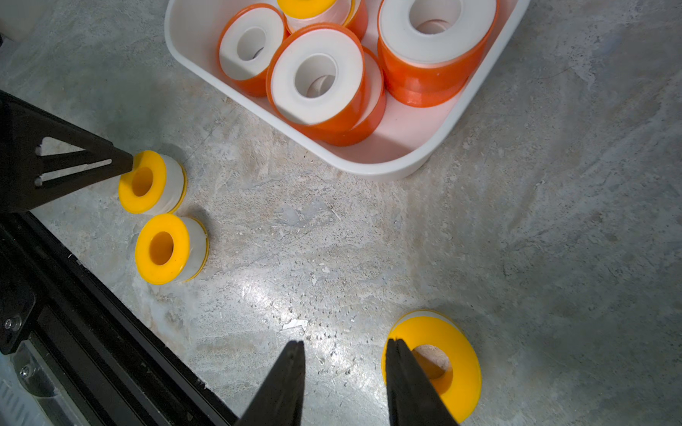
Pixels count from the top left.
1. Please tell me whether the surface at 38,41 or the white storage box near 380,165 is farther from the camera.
the surface at 38,41
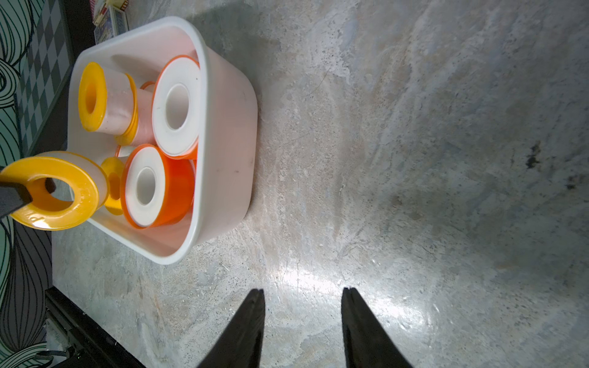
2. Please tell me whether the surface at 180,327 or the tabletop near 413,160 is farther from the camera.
the surface at 180,327
